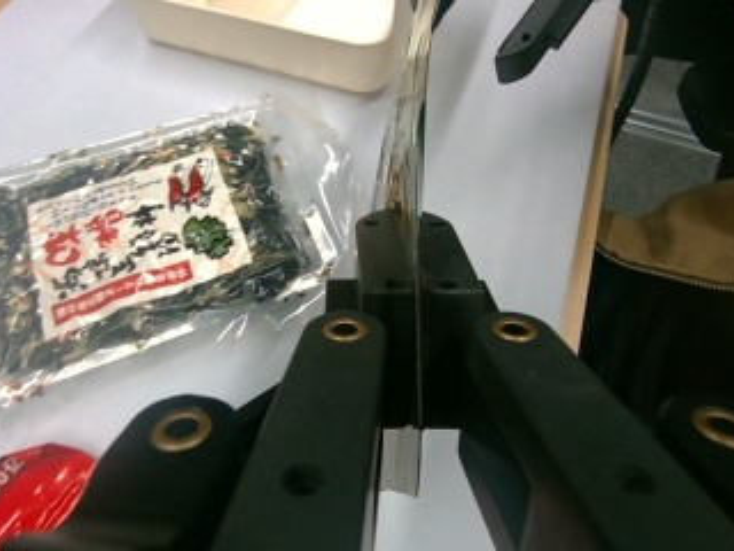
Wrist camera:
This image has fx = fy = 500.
How far from the camera would you say the spot at pixel [214, 423] is (millimeters)? A rough figure will do.
=> about 62 millimetres
I want to know how far the spot at pixel [579, 265] is from the camera. I need it in millimeters. A rough figure will do.
=> about 310 millimetres
What's the distance from my viewpoint to the spot at pixel [457, 76] (millimeters)? A rough figure will do.
=> about 390 millimetres
How far away from the viewer does the spot at pixel [129, 517] sit (millimeters)? A rough figure will do.
=> about 48 millimetres
Find the difference in distance from the camera, the spot at pixel [232, 72] versus the spot at pixel [136, 269]. I need it in millimeters. A rough figure will do.
=> about 108 millimetres
